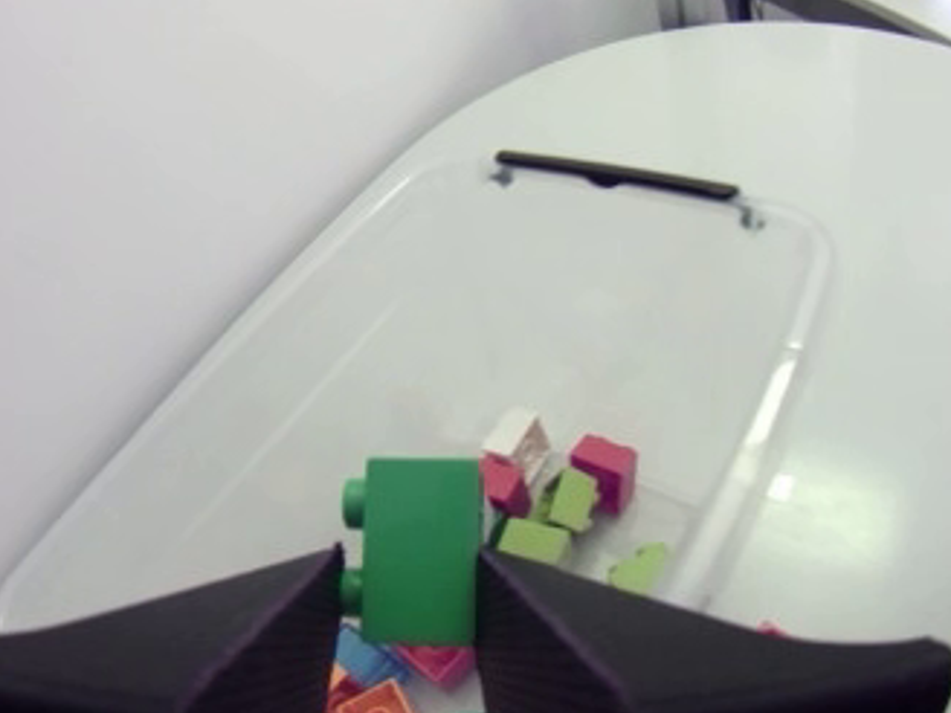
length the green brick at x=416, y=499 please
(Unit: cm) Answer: I'd guess 2.8 centimeters.
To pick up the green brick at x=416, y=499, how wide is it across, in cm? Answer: About 1.7 centimeters across.
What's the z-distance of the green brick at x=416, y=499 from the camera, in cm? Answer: Close to 10.0 centimeters.
